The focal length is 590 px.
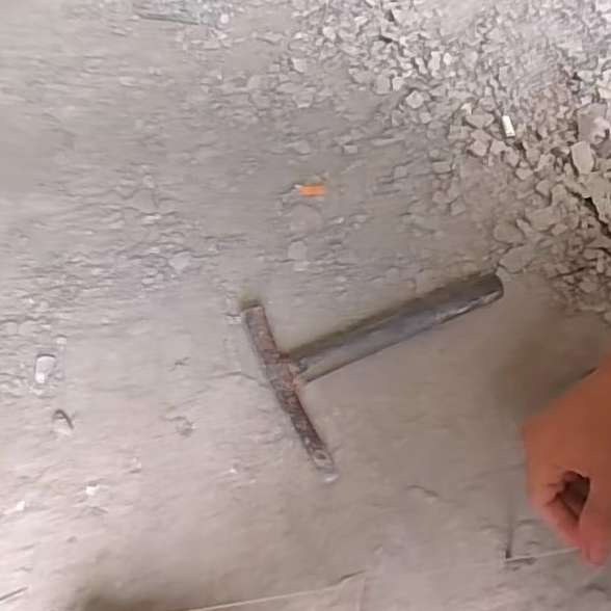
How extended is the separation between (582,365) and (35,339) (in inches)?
19.69

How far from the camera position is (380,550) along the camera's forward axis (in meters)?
0.47

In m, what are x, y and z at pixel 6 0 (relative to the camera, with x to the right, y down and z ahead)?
(-0.372, -0.380, 0.734)

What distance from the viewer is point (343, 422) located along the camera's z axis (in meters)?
0.52

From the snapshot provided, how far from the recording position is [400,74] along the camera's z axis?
0.70 m

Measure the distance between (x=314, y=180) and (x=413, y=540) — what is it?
366mm

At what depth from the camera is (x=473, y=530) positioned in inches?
18.77

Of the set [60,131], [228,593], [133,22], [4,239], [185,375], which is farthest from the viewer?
[133,22]

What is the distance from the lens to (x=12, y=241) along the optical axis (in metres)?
0.58

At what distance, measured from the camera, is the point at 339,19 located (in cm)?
73.4

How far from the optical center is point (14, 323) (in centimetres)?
54.4

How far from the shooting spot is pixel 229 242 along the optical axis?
592 mm

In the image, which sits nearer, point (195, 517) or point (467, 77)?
point (195, 517)

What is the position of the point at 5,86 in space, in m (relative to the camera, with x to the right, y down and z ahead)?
(-0.344, -0.251, 0.676)

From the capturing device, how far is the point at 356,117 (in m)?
0.67

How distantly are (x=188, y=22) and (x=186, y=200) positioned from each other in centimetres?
27.0

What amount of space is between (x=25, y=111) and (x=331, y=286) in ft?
1.32

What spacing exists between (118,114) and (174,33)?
140 millimetres

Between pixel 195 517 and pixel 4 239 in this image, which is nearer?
pixel 195 517

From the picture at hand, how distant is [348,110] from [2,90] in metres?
0.40

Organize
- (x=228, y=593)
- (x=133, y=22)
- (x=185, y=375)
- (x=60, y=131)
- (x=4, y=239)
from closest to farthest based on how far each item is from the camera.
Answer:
(x=228, y=593)
(x=185, y=375)
(x=4, y=239)
(x=60, y=131)
(x=133, y=22)

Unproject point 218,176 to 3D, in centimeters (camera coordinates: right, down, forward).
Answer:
(-9.3, -13.8, 63.0)

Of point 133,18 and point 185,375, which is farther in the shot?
point 133,18
